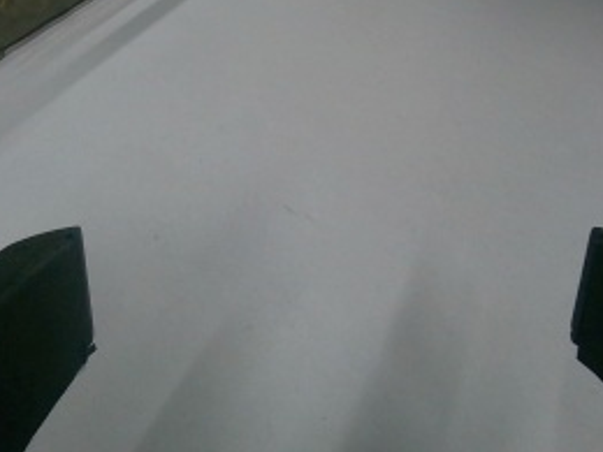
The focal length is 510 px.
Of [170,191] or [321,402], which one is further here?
[170,191]

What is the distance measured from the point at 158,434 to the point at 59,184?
0.085 metres

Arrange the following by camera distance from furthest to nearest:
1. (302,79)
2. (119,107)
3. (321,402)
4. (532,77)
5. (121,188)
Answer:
(532,77) > (302,79) > (119,107) > (121,188) > (321,402)

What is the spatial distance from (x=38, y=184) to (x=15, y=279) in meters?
0.102

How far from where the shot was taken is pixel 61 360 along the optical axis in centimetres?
7.6

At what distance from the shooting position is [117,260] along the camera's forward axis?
0.144 m

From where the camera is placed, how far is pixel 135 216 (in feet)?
0.504

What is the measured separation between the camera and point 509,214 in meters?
0.177

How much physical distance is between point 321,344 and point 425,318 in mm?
33

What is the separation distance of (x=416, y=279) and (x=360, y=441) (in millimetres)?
52

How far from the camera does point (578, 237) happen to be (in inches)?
6.91

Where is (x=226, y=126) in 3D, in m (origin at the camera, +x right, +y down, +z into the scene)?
(-0.028, -0.037, 0.183)

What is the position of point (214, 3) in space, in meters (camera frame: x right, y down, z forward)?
(-0.041, -0.104, 0.230)

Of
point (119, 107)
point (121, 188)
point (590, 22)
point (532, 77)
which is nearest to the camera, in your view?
point (121, 188)

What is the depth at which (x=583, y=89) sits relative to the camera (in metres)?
0.229

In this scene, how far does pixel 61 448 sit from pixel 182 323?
40 mm

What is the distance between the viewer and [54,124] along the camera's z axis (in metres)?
0.171

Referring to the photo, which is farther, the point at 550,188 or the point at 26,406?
the point at 550,188

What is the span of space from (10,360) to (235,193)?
10.6cm

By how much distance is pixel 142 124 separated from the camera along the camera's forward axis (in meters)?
0.177

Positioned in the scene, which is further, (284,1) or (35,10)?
(284,1)

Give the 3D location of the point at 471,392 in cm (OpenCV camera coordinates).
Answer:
(4.5, 4.4, 13.6)

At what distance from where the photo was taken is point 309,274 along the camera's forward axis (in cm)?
15.1
